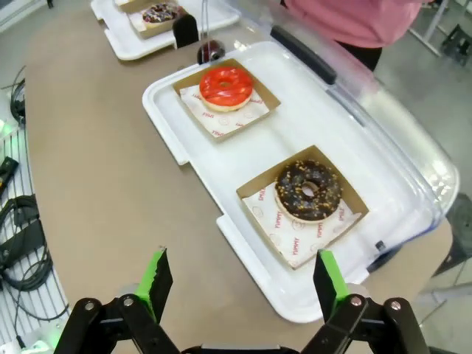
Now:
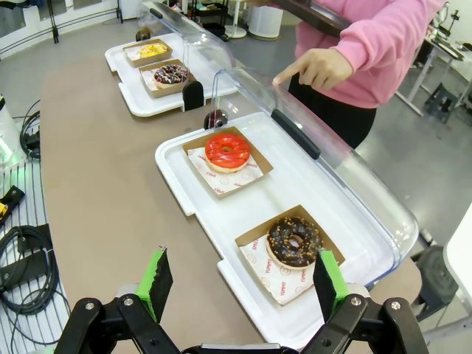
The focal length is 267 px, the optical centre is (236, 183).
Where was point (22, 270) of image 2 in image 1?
[20, 244]
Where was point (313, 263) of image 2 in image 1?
[331, 216]
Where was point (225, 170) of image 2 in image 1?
[224, 109]
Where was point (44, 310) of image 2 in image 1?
[45, 284]
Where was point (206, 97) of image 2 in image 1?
[200, 31]
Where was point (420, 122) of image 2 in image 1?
[438, 63]
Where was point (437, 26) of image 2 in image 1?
out of view
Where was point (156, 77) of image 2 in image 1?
[145, 17]
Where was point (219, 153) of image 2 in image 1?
[216, 90]
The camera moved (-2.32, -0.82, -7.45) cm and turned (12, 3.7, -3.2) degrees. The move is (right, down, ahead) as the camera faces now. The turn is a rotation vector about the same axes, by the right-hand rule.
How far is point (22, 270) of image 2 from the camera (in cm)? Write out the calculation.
Match in image 1: (20, 244)
Lens distortion: too large to triangulate
Depth by eye ≈ 46.9 cm
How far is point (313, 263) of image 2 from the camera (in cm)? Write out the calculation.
Match in image 1: (331, 216)
Lens distortion: too large to triangulate
Depth by eye ≈ 42.4 cm
